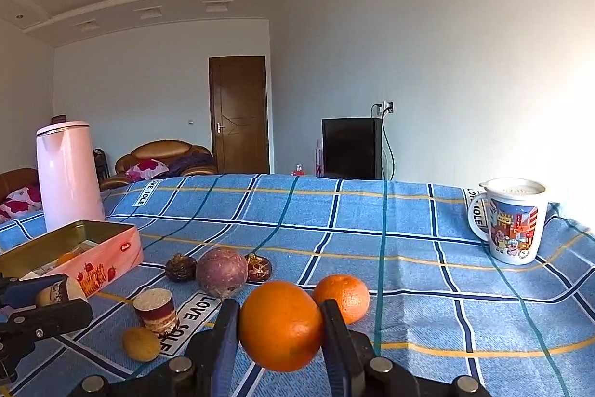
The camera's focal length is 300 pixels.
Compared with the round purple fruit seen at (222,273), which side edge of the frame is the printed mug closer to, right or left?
Right
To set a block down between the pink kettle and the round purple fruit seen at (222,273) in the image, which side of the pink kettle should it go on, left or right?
Right
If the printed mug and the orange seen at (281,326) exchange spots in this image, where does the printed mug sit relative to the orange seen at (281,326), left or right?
Left
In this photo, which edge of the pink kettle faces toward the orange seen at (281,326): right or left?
Right
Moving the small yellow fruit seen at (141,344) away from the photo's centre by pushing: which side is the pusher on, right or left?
Right
